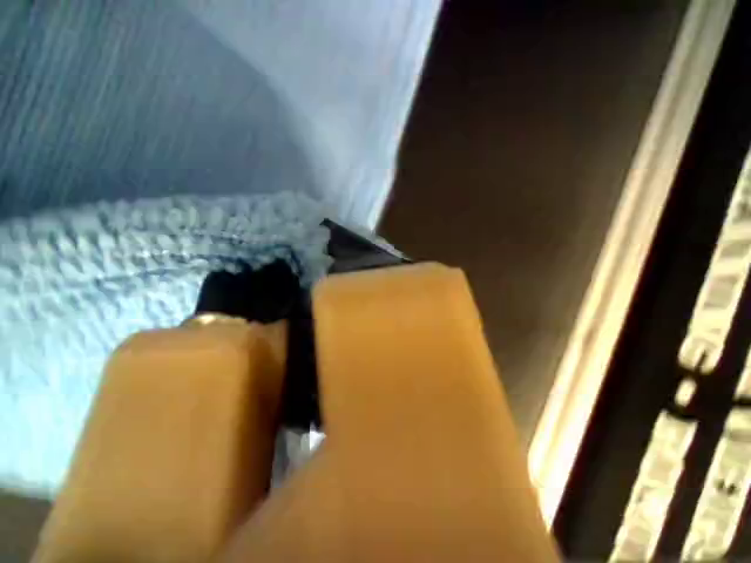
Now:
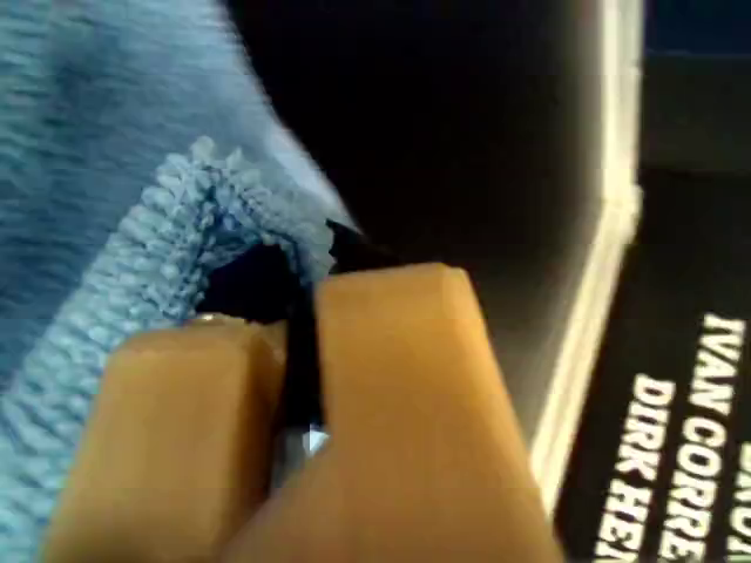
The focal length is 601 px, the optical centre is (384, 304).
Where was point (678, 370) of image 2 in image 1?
out of view
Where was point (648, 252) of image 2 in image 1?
out of view
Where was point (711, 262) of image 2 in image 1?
out of view
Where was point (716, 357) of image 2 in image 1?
out of view
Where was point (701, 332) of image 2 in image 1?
out of view
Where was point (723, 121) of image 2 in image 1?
out of view
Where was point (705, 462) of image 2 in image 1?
out of view
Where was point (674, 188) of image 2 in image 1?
out of view
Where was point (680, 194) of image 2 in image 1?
out of view
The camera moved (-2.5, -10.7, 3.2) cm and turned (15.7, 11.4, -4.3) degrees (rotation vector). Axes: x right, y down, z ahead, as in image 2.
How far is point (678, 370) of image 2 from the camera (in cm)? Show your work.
In image 1: out of view, so can't triangulate
Estimated depth ≈ 49.4 cm
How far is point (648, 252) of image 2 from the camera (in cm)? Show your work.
In image 1: out of view, so can't triangulate
Estimated depth ≈ 55.2 cm
